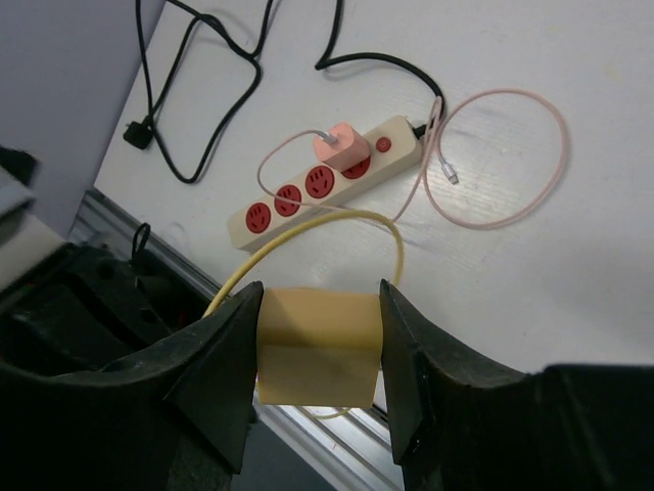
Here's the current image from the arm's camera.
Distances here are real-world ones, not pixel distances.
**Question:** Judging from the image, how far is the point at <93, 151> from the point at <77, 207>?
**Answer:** about 10 centimeters

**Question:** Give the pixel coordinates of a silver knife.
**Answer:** I don't see a silver knife.

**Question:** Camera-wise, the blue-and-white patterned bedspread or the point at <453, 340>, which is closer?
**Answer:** I don't see any blue-and-white patterned bedspread in this image.

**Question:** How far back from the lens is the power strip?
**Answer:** about 47 centimeters

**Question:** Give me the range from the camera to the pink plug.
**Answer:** about 38 centimeters

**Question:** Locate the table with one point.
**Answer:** <571, 286>

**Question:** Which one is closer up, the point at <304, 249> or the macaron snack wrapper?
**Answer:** The camera can't see the macaron snack wrapper from here.

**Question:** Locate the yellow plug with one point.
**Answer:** <313, 352>

